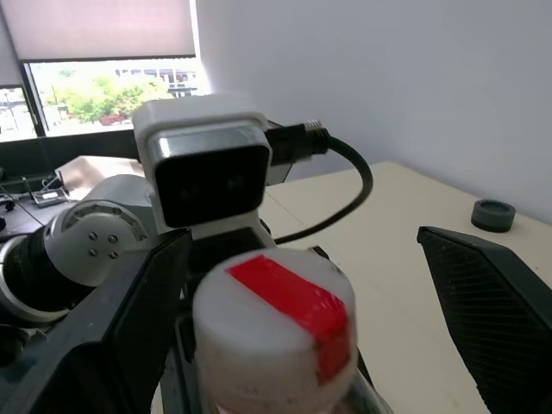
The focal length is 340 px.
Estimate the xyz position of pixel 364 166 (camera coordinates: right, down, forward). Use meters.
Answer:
(0.048, -0.021, 0.177)

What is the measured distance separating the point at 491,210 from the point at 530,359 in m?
0.648

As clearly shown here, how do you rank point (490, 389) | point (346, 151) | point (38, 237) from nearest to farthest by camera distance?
point (490, 389)
point (346, 151)
point (38, 237)

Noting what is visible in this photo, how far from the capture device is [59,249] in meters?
0.213

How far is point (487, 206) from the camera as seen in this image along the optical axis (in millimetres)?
625

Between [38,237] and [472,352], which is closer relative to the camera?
[472,352]

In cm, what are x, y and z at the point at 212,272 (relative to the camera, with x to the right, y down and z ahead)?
(-1.8, 1.9, 9.9)

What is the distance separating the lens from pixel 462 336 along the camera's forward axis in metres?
0.081

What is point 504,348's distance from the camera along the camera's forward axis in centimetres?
6.7

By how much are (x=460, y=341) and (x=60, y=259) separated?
225mm

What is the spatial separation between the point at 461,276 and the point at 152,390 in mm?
75

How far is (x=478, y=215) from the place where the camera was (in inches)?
23.91

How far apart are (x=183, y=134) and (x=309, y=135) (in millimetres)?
56

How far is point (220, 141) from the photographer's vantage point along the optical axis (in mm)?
120

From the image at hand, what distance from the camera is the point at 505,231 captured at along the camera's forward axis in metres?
0.590

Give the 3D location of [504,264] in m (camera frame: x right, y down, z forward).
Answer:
(0.049, 0.012, 0.071)

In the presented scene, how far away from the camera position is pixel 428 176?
32.87 inches

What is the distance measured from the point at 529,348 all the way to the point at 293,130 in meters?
0.110

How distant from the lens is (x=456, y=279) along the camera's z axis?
8.4 cm

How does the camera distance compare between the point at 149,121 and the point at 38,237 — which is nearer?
the point at 149,121

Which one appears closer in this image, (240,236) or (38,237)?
(240,236)

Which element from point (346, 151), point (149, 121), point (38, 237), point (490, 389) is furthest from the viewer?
point (38, 237)
